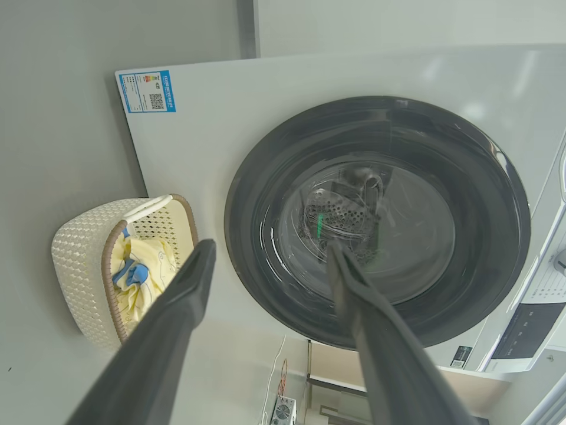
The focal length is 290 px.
Relative to point [457, 141], how far back does point [506, 362] sit (inches)? -> 8.3
Depth to point [240, 300], please. Give it in inches. -> 26.1
Let me know whether point [234, 106] is farther from the camera than 30 in. (yes/no) -> No
Compute the norm of the vector from point [240, 300] to point [457, 141]. Give it in inches. -> 20.4
Camera distance of point [550, 61] (inches)? -> 13.2
